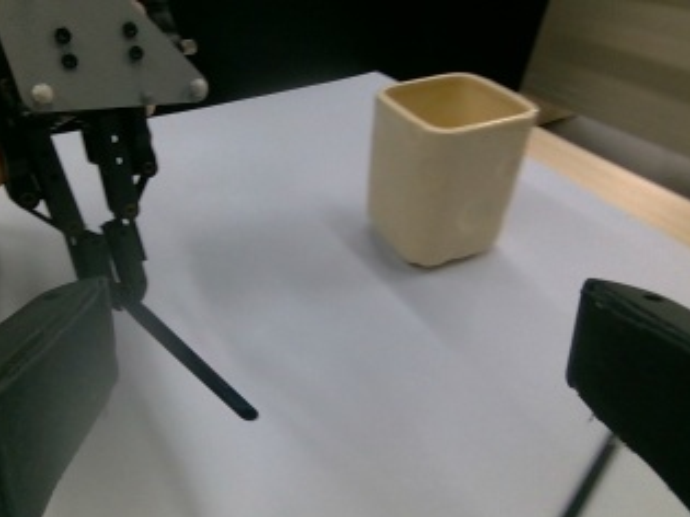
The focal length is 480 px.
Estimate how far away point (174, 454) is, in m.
0.24
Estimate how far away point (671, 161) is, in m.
1.29
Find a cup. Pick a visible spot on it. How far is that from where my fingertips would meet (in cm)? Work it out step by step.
Where the fingertips would meet: at (334, 289), depth ~ 11.2 cm
Cup: at (439, 196), depth ~ 30.0 cm
Forward = object depth - fingertip depth = 30.0 - 11.2 = 18.8 cm
Right of the fingertips ~ 8.1 cm
Down from the fingertips ~ -4.8 cm
Straight-line distance = sqrt(forward**2 + right**2 + down**2) = sqrt(18.8**2 + 8.1**2 + (-4.8)**2) = 21.0 cm
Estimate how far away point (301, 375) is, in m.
0.28
